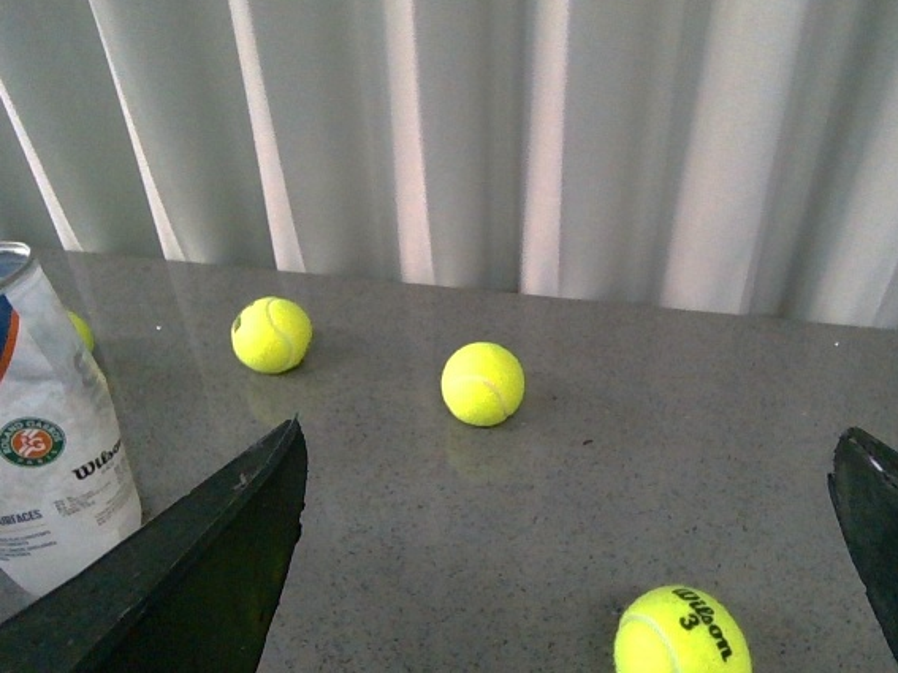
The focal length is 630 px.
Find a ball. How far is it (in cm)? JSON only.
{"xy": [681, 632], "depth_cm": 29.5}
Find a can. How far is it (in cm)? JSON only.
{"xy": [56, 445], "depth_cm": 31.2}
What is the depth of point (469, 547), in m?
0.42
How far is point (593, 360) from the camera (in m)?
0.61
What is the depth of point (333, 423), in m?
0.52
